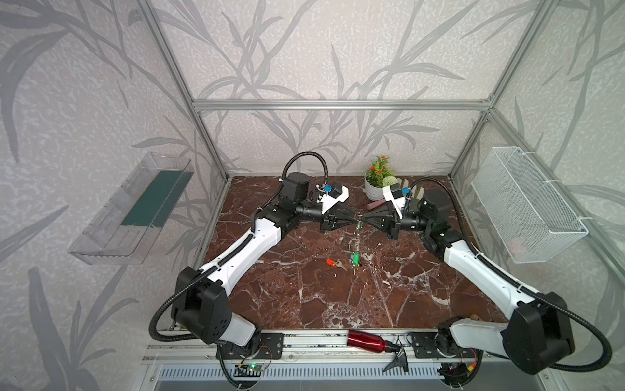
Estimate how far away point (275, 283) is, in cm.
88.1
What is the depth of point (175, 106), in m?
0.898
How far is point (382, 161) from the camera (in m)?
1.055
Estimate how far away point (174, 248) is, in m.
0.892
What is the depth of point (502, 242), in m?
0.776
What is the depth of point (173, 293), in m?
0.875
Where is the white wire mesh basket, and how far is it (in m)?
(533, 222), 0.647 m
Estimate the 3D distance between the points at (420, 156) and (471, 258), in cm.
77.7
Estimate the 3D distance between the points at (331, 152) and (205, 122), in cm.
57.6
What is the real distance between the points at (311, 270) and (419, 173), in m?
0.773
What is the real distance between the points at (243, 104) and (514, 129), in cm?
104.2
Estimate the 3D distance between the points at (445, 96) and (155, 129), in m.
1.081
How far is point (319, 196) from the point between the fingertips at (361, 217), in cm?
15.1
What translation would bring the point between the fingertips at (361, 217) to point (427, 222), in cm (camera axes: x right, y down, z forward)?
17.0, 0.8, -4.5
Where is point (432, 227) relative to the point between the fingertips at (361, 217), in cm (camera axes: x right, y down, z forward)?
17.1, 1.8, -7.4
